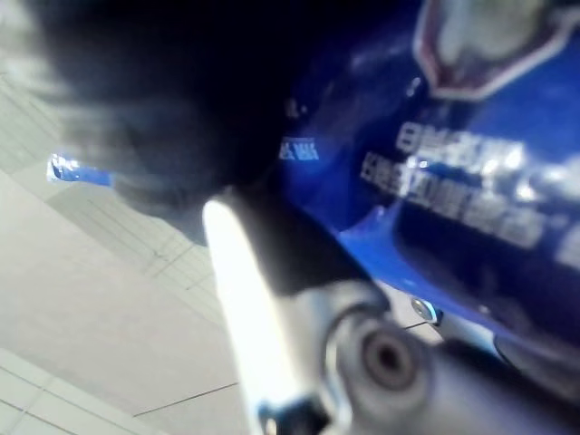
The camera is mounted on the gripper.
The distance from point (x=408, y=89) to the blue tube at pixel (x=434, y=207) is 0.03 meters.
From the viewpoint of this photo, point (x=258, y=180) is 0.09 meters away.
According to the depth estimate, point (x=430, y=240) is 0.07 meters from the camera.
